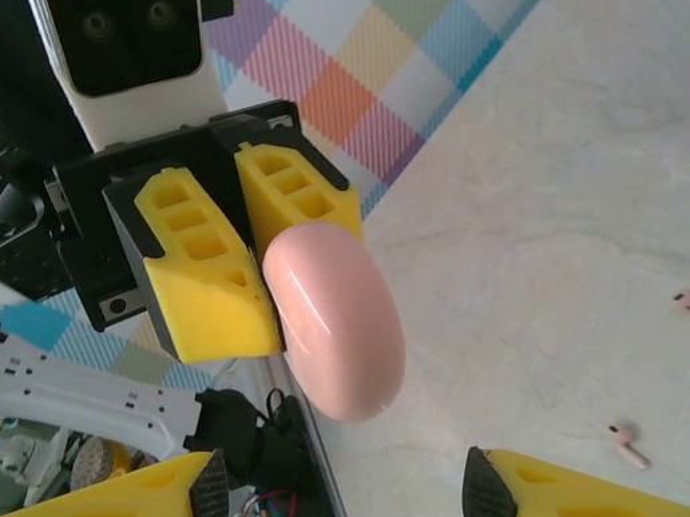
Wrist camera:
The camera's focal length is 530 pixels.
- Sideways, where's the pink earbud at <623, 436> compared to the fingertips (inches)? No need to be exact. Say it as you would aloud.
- Seven inches right
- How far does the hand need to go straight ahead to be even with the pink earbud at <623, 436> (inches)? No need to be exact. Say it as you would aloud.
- Eight inches
